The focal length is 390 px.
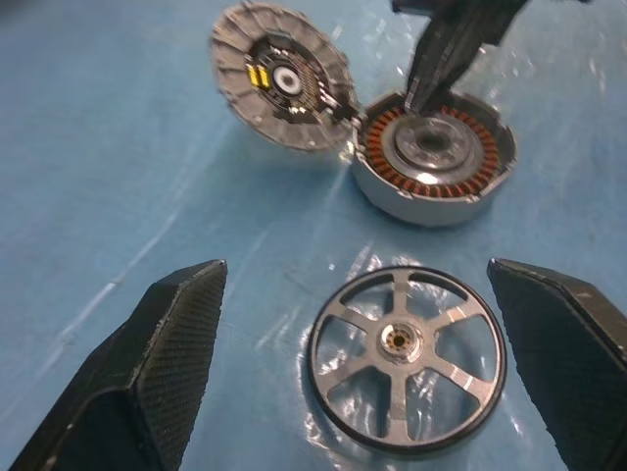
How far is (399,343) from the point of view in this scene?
6.32 inches

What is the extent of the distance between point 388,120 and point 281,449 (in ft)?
0.61

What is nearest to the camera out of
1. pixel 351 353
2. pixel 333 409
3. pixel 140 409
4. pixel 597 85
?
pixel 140 409

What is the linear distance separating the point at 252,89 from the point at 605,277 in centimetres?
21.3

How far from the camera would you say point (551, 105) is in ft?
0.91

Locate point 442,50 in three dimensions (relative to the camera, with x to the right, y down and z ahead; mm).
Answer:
(70, -102, 206)

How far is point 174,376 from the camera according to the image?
72 mm

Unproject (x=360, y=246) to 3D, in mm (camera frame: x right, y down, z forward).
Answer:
(26, 4, 217)

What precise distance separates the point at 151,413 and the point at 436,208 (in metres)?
0.17

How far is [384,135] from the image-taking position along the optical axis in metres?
0.23

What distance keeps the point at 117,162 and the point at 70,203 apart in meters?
0.04

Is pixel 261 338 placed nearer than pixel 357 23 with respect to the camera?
Yes

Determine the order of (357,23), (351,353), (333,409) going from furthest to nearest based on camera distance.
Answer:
1. (357,23)
2. (351,353)
3. (333,409)

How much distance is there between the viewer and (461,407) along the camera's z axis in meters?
0.16

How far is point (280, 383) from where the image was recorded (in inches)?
6.95

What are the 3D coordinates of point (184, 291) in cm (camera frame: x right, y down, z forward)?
(-2.6, 1.1, 7.9)

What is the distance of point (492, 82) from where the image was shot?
0.947 ft

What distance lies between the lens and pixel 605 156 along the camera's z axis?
25.2cm

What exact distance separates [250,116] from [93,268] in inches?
4.67

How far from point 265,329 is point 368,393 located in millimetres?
59

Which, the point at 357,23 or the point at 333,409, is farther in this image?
the point at 357,23

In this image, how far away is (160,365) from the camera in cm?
6.6

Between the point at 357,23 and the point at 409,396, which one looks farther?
the point at 357,23
